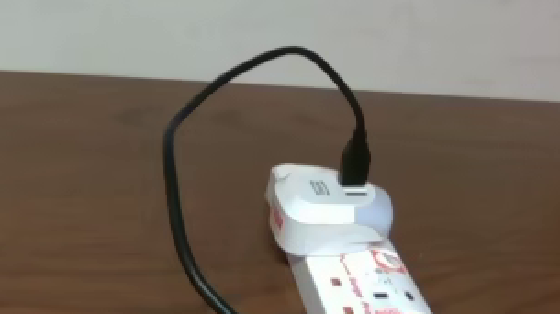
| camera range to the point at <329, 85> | 0.66m |
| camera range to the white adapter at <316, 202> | 0.35m |
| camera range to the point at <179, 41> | 0.60m |
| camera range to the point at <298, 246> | 0.35m |
